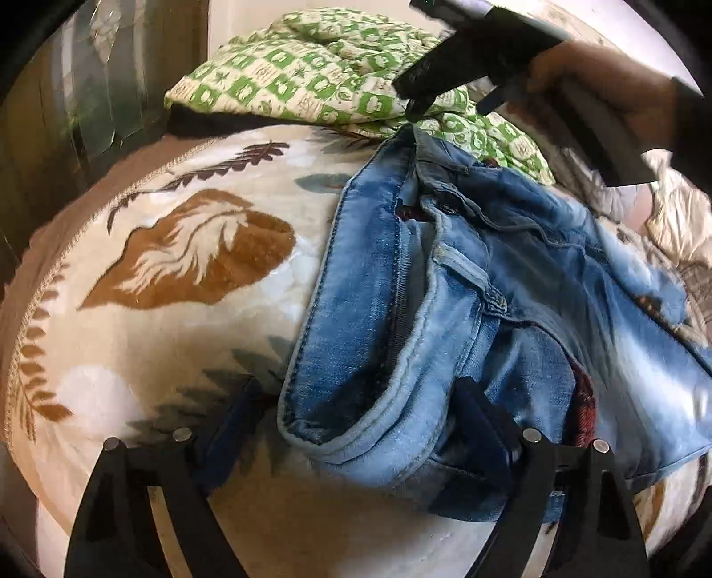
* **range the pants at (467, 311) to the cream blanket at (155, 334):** 149 millimetres
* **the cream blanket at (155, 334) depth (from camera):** 107 millimetres
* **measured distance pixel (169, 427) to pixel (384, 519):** 90 millimetres
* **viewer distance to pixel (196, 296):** 124 millimetres
